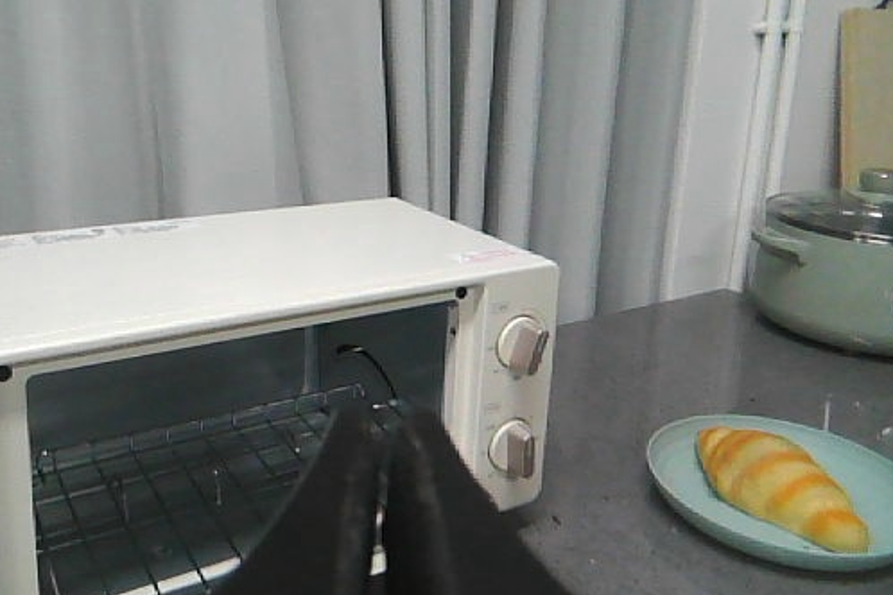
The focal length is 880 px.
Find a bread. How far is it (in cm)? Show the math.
Pixel: (759, 472)
Opposite edges: (768, 520), (803, 449)
Span in pixels = √((803 - 768)² + (520 - 449)²) = 79 px
Real span ≈ 5.8 cm
Depth = focal length × real span / span in pixels = 880 × 5.8 / 79 = 64.6 cm
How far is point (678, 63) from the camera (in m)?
1.046
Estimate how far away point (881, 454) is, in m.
0.759
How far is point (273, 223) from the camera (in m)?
0.638
